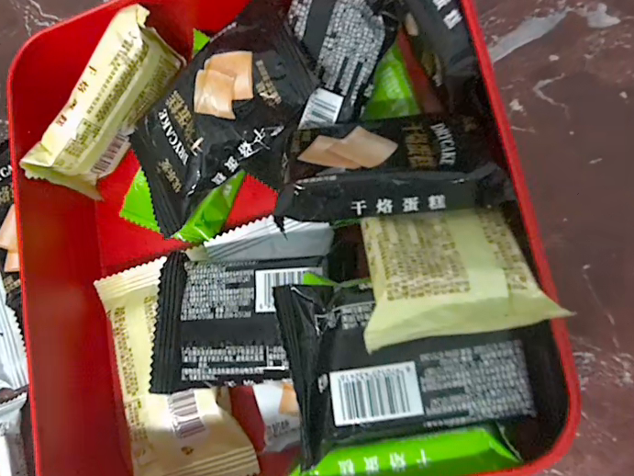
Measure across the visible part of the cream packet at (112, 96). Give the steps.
Real span: about 7.4 cm
Edge pixels: (57, 182), (155, 31)
Span in pixels = sqrt((155 - 57)^2 + (182 - 31)^2) = 180 px
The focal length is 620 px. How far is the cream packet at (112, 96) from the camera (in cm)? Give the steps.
Distance = focal length * real span / span in pixels = 620 * 7.4 / 180 = 25.5 cm
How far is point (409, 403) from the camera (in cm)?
18.9
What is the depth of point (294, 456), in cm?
24.5
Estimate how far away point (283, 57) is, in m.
0.239
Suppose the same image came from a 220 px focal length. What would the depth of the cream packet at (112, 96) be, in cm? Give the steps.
Distance = focal length * real span / span in pixels = 220 * 7.4 / 180 = 9.0 cm
